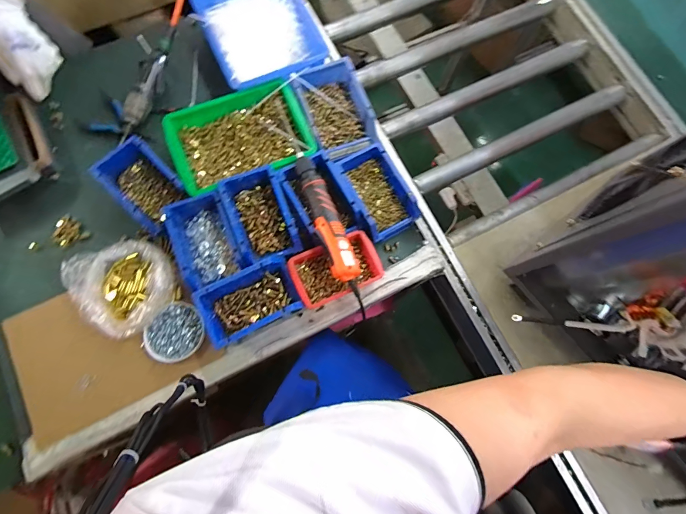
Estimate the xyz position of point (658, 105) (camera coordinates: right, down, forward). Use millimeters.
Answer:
(740, -356, 796)

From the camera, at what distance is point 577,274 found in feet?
1.809

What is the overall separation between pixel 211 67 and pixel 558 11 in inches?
35.45

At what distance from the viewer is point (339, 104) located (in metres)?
0.691

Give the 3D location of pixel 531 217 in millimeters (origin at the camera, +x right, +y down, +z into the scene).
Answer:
(394, -82, 709)

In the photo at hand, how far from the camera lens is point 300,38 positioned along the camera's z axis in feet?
2.371

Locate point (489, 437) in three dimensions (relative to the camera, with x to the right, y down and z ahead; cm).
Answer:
(9.0, 11.1, 20.9)

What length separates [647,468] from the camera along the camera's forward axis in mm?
585

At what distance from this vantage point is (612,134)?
4.653 feet

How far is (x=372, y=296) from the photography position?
632 mm

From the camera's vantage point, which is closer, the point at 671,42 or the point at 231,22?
the point at 231,22

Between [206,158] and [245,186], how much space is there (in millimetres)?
114

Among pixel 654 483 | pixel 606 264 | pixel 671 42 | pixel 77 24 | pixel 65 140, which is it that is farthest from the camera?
pixel 77 24

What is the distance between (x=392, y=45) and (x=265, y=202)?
77.5cm

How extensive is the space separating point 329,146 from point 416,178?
0.682 feet

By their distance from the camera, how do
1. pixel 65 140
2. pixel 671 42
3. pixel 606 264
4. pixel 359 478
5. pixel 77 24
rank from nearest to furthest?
pixel 359 478 → pixel 606 264 → pixel 65 140 → pixel 671 42 → pixel 77 24

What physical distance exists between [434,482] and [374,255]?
0.448 m

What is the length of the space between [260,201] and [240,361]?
0.290m

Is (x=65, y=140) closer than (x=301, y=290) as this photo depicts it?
No

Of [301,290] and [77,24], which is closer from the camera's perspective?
[301,290]

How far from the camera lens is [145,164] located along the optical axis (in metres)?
0.651

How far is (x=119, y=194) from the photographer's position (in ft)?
2.012

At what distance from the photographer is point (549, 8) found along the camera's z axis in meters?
0.882
